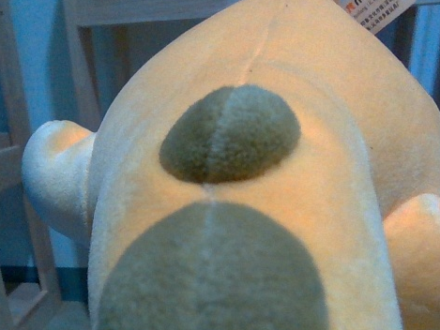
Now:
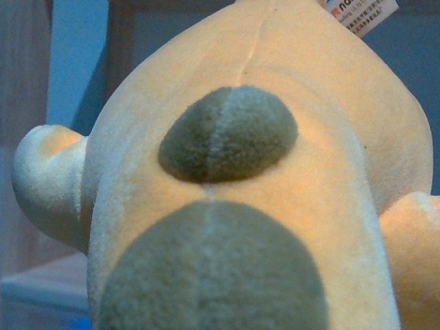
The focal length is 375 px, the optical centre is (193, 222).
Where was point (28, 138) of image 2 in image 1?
moved
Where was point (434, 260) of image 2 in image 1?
moved
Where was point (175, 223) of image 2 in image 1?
moved
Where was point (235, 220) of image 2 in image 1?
moved
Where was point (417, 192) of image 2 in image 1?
moved
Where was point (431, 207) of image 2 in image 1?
moved
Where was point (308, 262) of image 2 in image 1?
moved
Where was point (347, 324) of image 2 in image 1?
moved
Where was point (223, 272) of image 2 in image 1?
moved
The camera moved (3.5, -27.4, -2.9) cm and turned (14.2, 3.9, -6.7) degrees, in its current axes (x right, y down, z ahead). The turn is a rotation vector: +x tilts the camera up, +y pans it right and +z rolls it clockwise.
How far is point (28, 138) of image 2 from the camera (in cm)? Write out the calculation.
Same point in image 1: it moved, so can't triangulate
Depth ~ 14.0 cm
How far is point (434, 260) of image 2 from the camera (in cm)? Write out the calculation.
Same point in image 1: it moved, so can't triangulate
Depth ~ 9.5 cm
